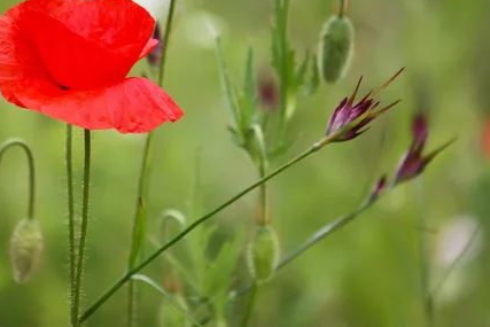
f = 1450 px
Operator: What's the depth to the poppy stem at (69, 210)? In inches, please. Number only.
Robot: 17.0
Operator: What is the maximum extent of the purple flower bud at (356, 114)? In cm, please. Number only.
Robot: 2.7
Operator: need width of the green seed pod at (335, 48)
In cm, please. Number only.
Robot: 1.1
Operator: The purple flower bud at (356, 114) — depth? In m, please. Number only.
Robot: 0.381
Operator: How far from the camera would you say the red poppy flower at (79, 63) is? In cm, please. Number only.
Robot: 38.7
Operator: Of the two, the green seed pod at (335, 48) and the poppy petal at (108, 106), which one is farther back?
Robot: green seed pod
